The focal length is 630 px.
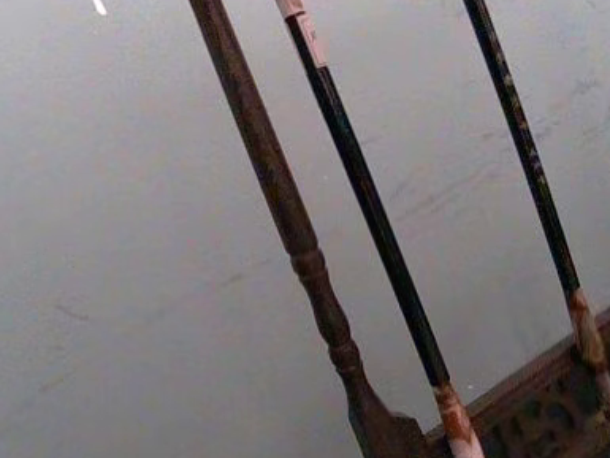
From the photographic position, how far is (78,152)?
0.346m

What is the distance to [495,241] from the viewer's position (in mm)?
452

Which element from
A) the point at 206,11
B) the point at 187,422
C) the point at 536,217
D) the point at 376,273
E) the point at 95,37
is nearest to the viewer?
the point at 206,11

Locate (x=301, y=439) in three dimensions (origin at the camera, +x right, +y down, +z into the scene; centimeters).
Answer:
(-0.2, 14.1, 41.1)

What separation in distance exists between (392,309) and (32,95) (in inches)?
10.18

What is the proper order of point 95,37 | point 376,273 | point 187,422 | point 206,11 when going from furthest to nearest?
1. point 376,273
2. point 187,422
3. point 95,37
4. point 206,11

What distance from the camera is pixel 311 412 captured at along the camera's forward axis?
1.352 feet

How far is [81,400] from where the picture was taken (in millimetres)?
359

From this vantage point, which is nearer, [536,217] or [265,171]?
[265,171]

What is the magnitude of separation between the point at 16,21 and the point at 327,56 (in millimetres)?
177

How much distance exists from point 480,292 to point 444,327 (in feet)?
0.125

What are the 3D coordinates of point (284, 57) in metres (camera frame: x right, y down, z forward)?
(-0.013, -0.104, 0.383)

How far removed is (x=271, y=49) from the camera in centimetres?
38.0

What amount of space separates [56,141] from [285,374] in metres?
0.199

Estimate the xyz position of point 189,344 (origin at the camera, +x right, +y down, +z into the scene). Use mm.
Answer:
(-71, 71, 379)

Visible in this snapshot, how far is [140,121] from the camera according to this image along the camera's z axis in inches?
14.03

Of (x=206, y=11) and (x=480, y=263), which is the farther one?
(x=480, y=263)

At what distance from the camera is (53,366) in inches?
13.83

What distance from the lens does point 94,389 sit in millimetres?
361

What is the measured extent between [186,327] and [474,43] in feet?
0.882

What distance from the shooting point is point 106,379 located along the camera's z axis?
363 mm

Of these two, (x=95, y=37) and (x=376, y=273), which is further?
(x=376, y=273)

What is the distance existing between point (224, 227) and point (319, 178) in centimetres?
6.9
